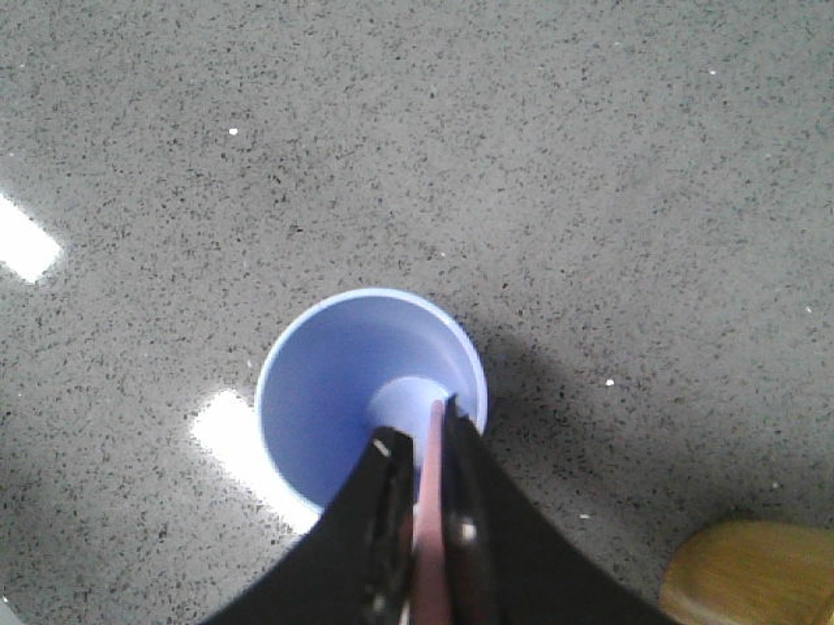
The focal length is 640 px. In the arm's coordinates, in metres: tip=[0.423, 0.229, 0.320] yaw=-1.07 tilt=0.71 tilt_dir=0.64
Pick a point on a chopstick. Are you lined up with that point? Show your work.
Chopstick: pixel (430, 488)
Spot straight below the gripper: (479, 504)
Gap right in the image ≈ 0.002 m
Gap up in the image ≈ -0.003 m
Image right, in the arm's axes = (cos(yaw), sin(yaw)) = (cos(-1.07), sin(-1.07)) = (0.480, -0.877)
Image up, in the arm's axes = (-sin(yaw), cos(yaw)) = (0.877, 0.480)
Move = gap right * image right + gap up * image up = 0.002 * (0.480, -0.877) + (-0.003) * (0.877, 0.480) = (-0.002, -0.003) m
New position = tip + move = (0.423, 0.229) + (-0.002, -0.003) = (0.421, 0.226) m
Distance to move = sqrt((-0.002)^2 + (-0.003)^2) = 0.004 m
Lined up (within 0.02 m)? 0.004 < 0.02, so yes
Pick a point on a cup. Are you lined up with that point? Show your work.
Cup: pixel (339, 392)
Spot straight below the gripper: (479, 504)
Gap right in the image ≈ -0.056 m
Gap up in the image ≈ 0.045 m
Image right, in the arm's axes = (cos(yaw), sin(yaw)) = (cos(-1.07), sin(-1.07)) = (0.480, -0.877)
Image up, in the arm's axes = (-sin(yaw), cos(yaw)) = (0.877, 0.480)
Move = gap right * image right + gap up * image up = -0.056 * (0.480, -0.877) + 0.045 * (0.877, 0.480) = (0.013, 0.071) m
New position = tip + move = (0.423, 0.229) + (0.013, 0.071) = (0.436, 0.300) m
Distance to move = sqrt(0.013^2 + 0.071^2) = 0.072 m
Lined up (within 0.02 m)? 0.072 >= 0.02, so no
